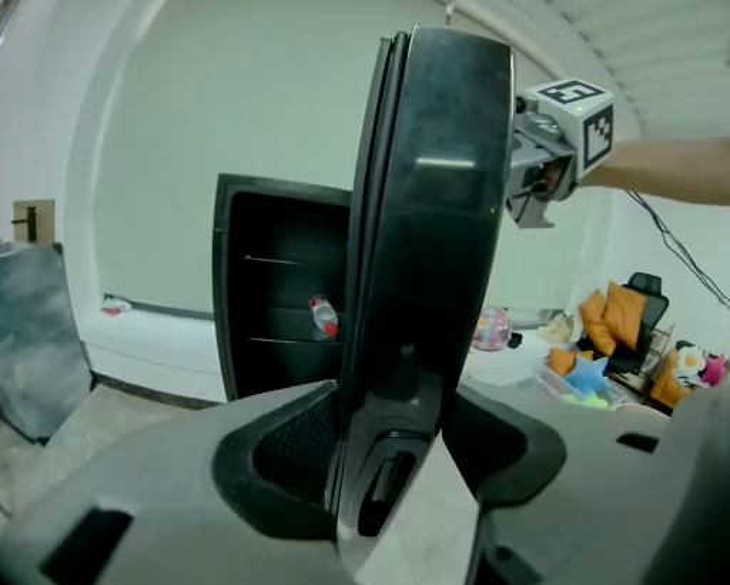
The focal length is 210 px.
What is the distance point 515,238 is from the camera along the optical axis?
1198 millimetres

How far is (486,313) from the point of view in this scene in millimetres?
1179

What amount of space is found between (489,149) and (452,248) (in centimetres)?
4.4

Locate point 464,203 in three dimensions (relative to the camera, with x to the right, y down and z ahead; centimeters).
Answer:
(3.9, -3.5, 7.5)

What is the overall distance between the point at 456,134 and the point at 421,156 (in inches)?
0.68

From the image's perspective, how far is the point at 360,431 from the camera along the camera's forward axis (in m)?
0.109

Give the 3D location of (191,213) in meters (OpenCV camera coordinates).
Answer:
(-0.816, -0.351, 0.829)

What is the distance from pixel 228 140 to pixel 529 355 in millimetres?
2171

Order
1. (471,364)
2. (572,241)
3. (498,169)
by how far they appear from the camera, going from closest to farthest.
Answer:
(498,169), (471,364), (572,241)

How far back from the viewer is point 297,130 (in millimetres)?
804

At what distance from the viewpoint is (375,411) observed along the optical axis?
105mm

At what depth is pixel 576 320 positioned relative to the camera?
1.360 metres

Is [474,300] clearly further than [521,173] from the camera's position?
No

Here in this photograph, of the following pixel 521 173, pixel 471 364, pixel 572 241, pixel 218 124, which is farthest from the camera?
pixel 572 241

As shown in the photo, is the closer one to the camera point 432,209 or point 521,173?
point 432,209

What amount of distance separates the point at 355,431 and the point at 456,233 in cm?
11.3

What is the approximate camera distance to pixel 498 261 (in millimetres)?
1221

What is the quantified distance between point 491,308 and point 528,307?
53.8cm

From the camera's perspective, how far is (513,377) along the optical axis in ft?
4.097

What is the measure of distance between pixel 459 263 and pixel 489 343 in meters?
1.315

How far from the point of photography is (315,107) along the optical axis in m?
0.779

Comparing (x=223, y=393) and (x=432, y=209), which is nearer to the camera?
(x=432, y=209)

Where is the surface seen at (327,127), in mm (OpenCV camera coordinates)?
(-185, -746, 822)
